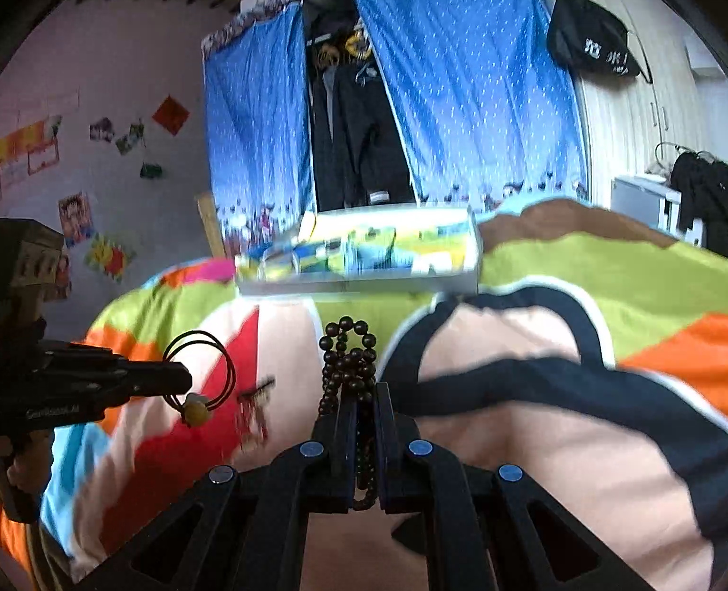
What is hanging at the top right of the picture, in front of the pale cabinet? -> It is a black bag with white characters on it.
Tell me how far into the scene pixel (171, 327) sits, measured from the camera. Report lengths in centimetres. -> 49.3
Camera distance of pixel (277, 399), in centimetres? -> 32.4
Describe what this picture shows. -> A black gripper holds a string of dark beads above a colorful blanket, with another robot arm holding a looped cord and blue curtains in the background.
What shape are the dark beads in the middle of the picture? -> The beads are round.
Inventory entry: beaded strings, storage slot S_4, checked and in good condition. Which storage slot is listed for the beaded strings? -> Slot S_4
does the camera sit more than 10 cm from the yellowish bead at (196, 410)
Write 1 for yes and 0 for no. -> 1
